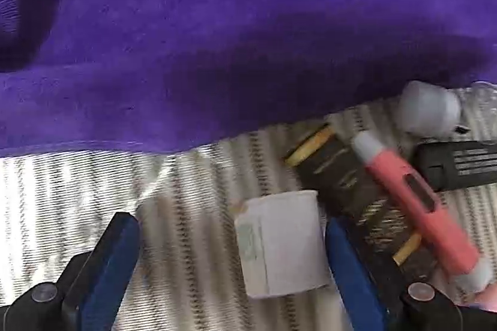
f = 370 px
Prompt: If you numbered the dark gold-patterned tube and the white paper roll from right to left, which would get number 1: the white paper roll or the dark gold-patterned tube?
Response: the dark gold-patterned tube

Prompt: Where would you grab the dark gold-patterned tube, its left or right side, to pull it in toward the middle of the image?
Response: left

